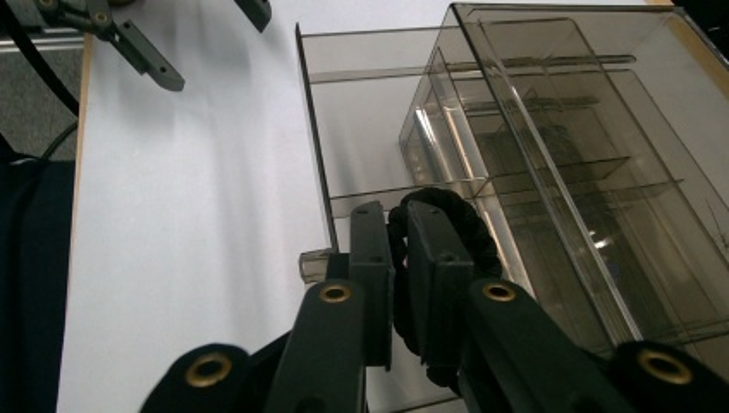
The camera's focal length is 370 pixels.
Using depth, how far is the open drawer at (x=361, y=121) from the spot at pixel (x=274, y=174) in inches?
2.9 inches

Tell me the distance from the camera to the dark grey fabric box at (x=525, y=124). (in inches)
dark grey fabric box not found

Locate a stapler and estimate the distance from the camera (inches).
not found

